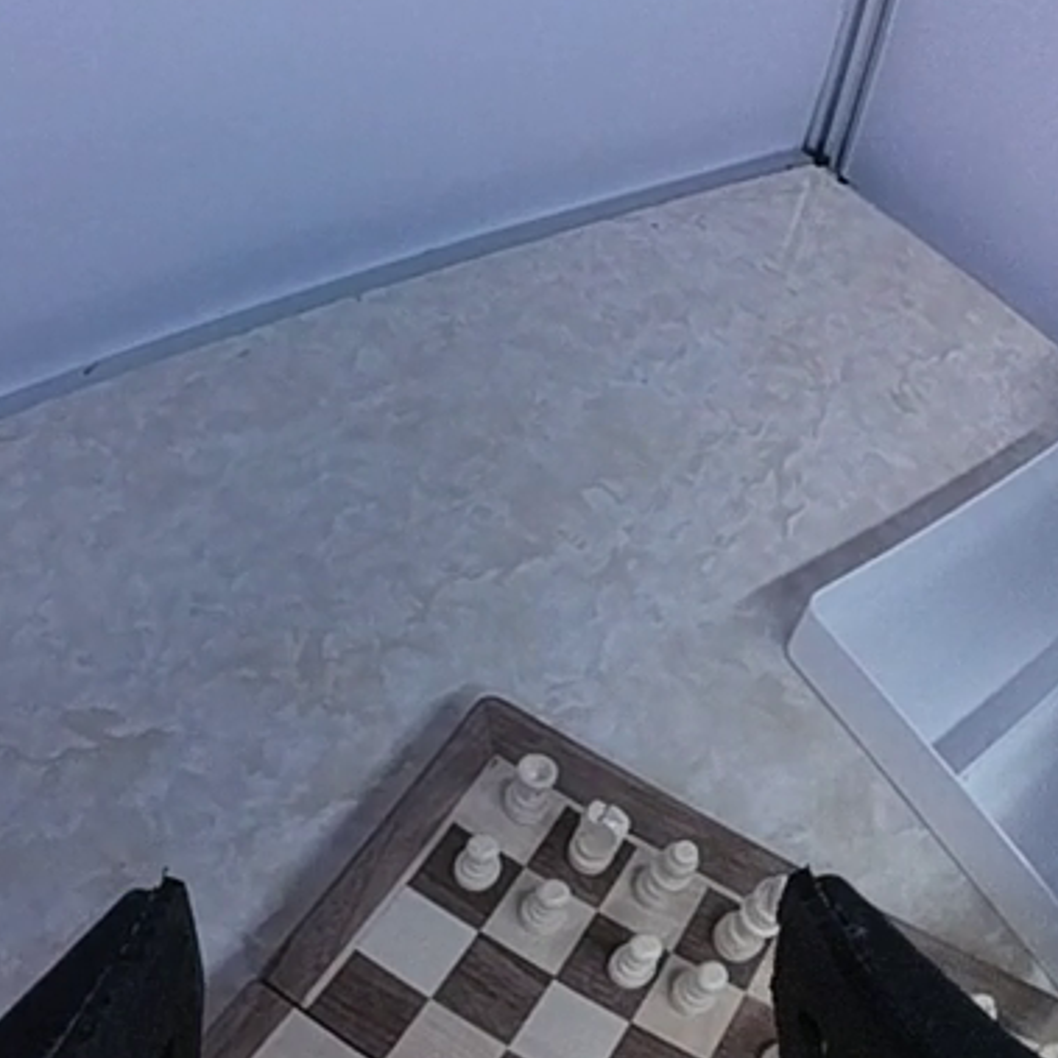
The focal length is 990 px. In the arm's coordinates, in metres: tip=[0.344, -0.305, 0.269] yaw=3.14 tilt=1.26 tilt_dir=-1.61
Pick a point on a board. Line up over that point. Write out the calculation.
Board: pixel (408, 997)
Spot straight below the gripper: below the picture
Error right in the picture: about -0.003 m
Error up in the picture: about 0.051 m
Picture right, in the arm's axes = (cos(yaw), sin(yaw)) = (cos(3.14), sin(3.14)) = (-1.000, 0.002)
Picture up, in the arm's axes = (-sin(yaw), cos(yaw)) = (-0.002, -1.000)
Move = error right * picture right + error up * picture up = -0.003 * (-1.000, 0.002) + 0.051 * (-0.002, -1.000) = (0.003, -0.051) m
New position = tip + move = (0.344, -0.305) + (0.003, -0.051) = (0.347, -0.356) m
Distance to move = sqrt(0.003^2 + (-0.051)^2) = 0.051 m
Already lined up (within 0.02 m)? 0.051 >= 0.02, so no
